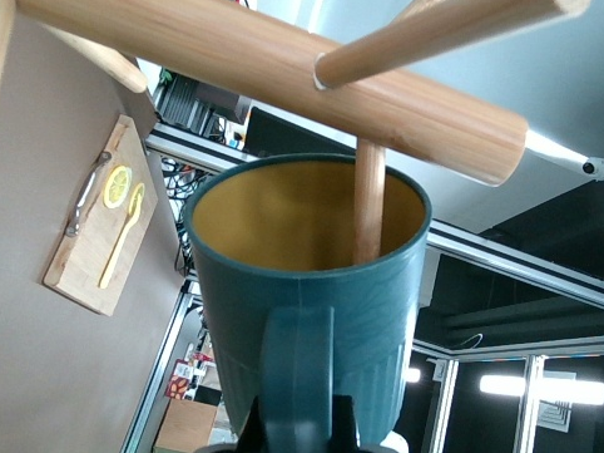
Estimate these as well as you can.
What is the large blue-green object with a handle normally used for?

Holding drinks

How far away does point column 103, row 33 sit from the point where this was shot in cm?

13.7 cm

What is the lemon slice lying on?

The lemon slice is lying on a wooden cutting board.

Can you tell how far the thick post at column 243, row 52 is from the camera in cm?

13.5 cm

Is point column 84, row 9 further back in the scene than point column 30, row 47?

No

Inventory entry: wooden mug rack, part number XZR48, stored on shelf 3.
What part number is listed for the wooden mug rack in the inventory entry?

The part number listed for the wooden mug rack is XZR48.

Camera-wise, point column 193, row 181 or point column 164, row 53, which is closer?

Point column 164, row 53

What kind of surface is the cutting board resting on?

It is resting on a plain, flat grey-brown tabletop.

